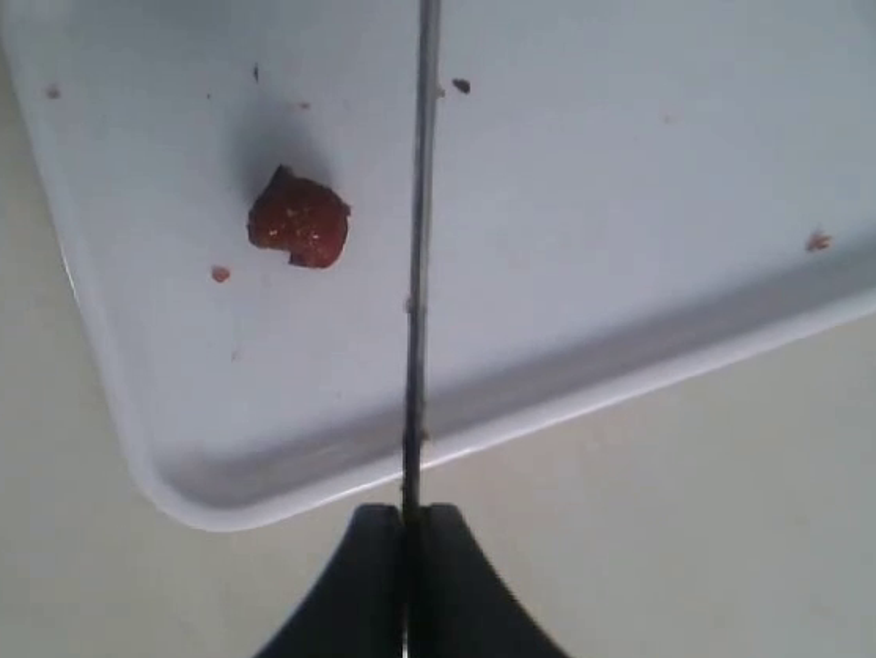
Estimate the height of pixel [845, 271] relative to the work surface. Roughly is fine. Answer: 0 inches
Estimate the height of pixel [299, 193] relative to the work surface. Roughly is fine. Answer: 1 inch
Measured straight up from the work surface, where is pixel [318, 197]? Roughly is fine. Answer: 1 inch
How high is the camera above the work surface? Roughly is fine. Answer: 9 inches
